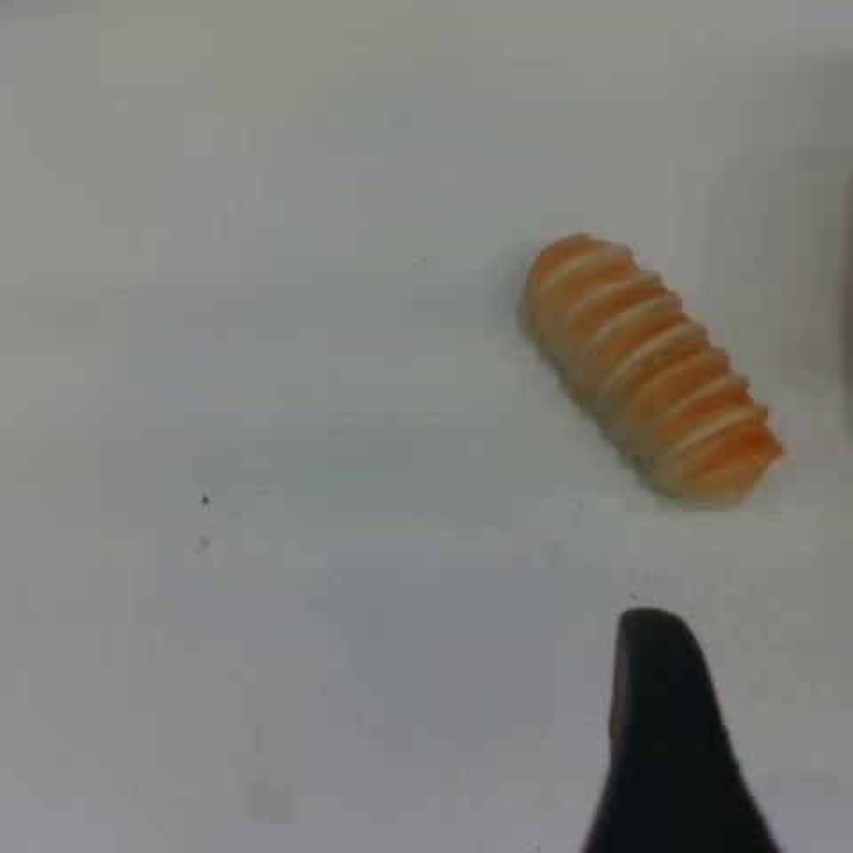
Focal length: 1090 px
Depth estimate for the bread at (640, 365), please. Roughly 0.474 m.
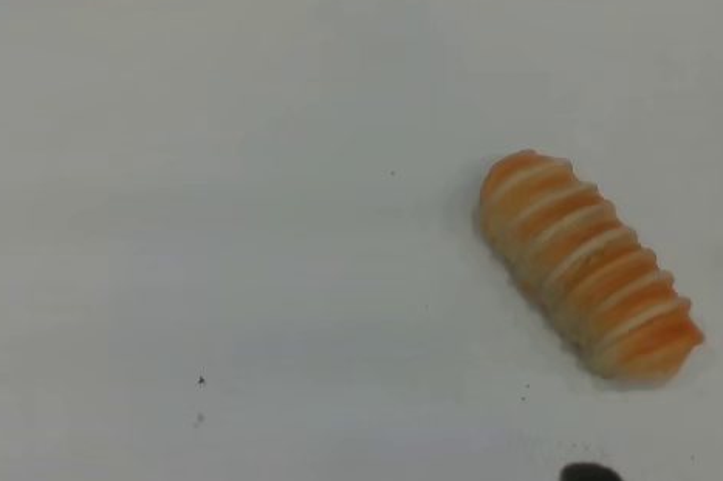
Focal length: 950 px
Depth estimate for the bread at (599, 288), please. Roughly 0.468 m.
